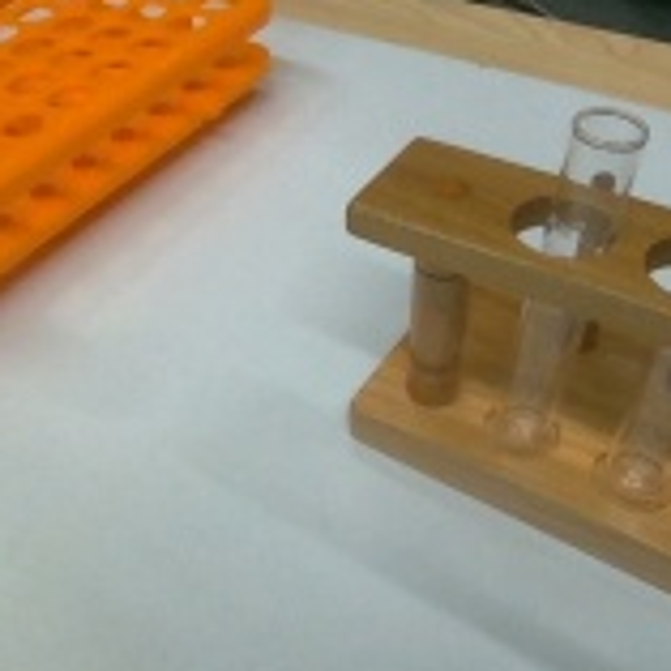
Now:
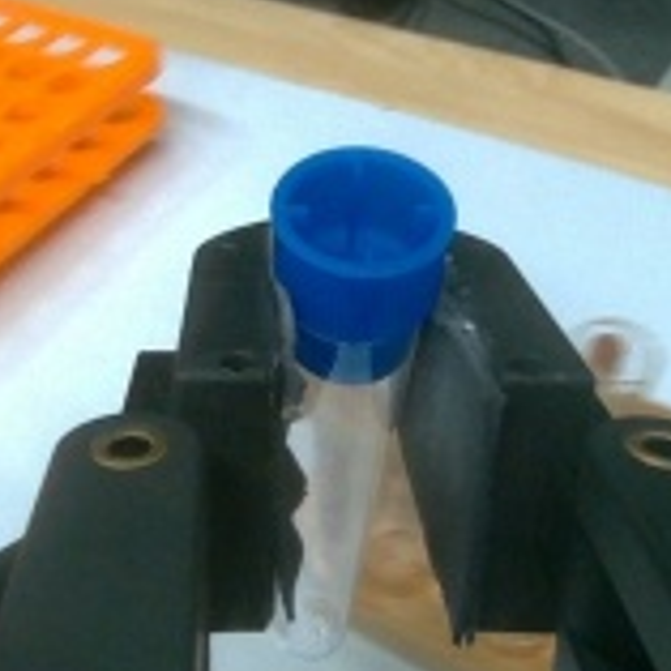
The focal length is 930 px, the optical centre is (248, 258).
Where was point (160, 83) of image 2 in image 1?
[264, 35]
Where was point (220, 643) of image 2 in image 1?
[350, 505]
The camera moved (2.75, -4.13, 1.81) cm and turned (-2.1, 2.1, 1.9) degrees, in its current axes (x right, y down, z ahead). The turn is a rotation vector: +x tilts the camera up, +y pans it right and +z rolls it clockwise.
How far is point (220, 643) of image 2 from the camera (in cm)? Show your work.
Match in image 1: (350, 505)
Lens distortion: small
Corrected for the turn = (350, 505) rotated by (2.1, -2.1, -1.9) degrees = (322, 465)
Shift in y = 465 − 643 = -178 px
Pixels from centre = 465 − 258 = 207 px
Depth = (focal length × move down − pixels from centre × move ahead) / shift = (930 × (-4.13) − 207 × 1.81) / (-178) = (-3840.9 − 374.67) / (-178) = -4215.57 / (-178) = 23.7 cm
